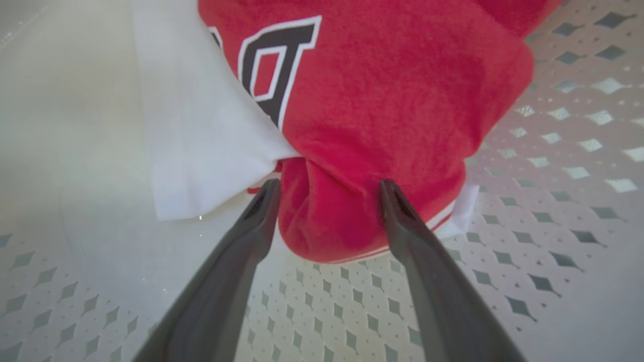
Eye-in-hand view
* **the spot at pixel x=182, y=233/the spot at pixel x=98, y=53 farther from lens:** The spot at pixel x=182, y=233.
* **Euclidean distance the spot at pixel x=132, y=82 to the spot at pixel x=129, y=85:** 0.2 cm.
* **the spot at pixel x=70, y=269 to the spot at pixel x=201, y=90 straight line:** 11.0 cm.
* **the spot at pixel x=201, y=90 camera depth:** 12.1 cm.
